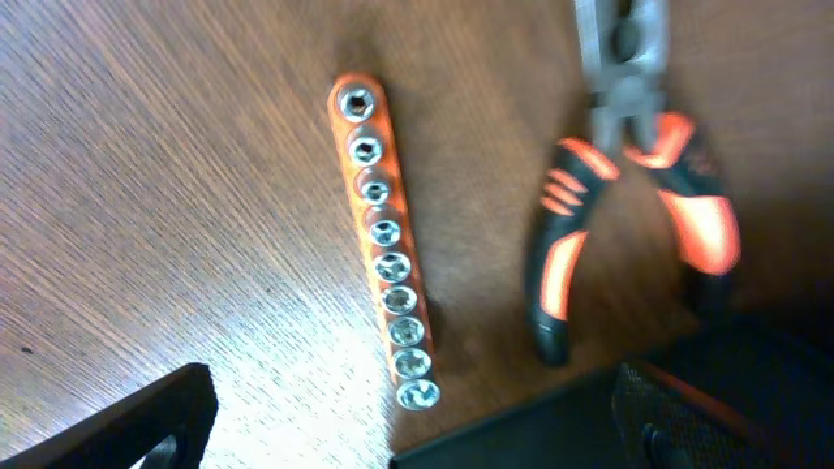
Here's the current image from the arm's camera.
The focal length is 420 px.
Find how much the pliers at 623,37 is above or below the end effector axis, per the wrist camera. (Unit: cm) up: 7.0 centimetres
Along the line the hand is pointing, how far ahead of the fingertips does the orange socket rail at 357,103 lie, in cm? 5.2 centimetres
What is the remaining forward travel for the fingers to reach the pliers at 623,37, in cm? 6.6 centimetres
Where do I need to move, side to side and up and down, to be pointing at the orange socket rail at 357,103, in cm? left: 1.6 centimetres; up: 5.3 centimetres
